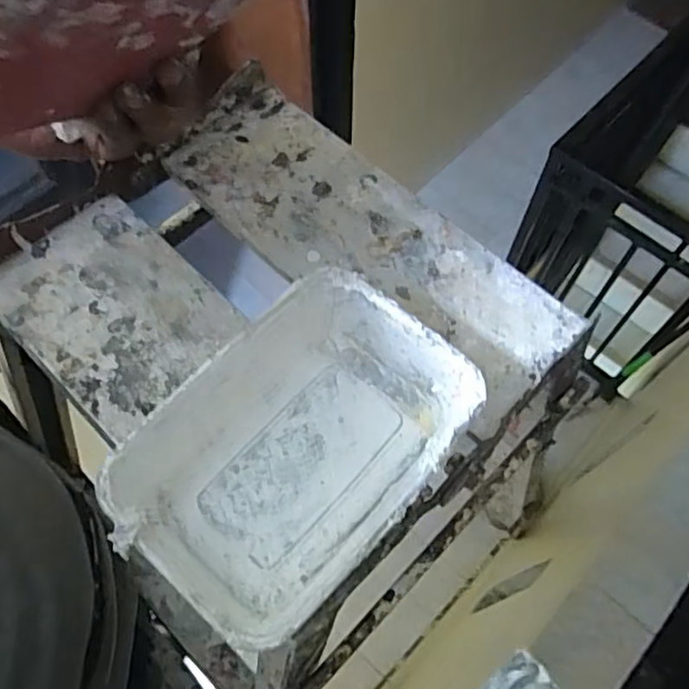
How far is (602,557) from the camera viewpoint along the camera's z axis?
1.157 metres

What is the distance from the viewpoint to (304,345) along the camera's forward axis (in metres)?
0.375

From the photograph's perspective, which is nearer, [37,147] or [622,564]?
[37,147]

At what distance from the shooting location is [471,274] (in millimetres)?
408

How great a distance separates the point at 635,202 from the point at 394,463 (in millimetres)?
2030

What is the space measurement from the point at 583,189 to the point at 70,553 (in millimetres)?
2100

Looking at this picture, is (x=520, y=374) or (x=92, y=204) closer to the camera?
(x=520, y=374)

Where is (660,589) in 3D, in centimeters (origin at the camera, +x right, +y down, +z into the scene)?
(50.0, 38.9, 103.4)

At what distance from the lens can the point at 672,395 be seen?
2.532 meters

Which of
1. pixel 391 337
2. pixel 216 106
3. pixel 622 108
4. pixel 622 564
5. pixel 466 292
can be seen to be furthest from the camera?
pixel 622 108

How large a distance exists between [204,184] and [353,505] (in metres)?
0.237

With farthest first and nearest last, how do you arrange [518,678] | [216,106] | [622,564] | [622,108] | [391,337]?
[622,108]
[622,564]
[216,106]
[391,337]
[518,678]

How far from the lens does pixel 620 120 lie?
2.216 meters

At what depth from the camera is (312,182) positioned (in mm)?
439

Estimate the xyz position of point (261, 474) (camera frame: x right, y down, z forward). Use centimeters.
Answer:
(-4.4, 6.9, 34.6)

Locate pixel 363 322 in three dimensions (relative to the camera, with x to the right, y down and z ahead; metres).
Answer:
(0.011, -0.012, 0.365)

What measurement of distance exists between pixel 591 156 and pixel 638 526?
1.443 m

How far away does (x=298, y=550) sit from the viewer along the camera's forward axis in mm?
328

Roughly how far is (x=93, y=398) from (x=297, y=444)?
119 mm

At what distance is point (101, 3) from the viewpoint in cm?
25.3

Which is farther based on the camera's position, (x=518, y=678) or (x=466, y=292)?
(x=466, y=292)

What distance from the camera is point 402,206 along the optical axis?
1.416ft

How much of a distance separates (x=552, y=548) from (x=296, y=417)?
3.539ft
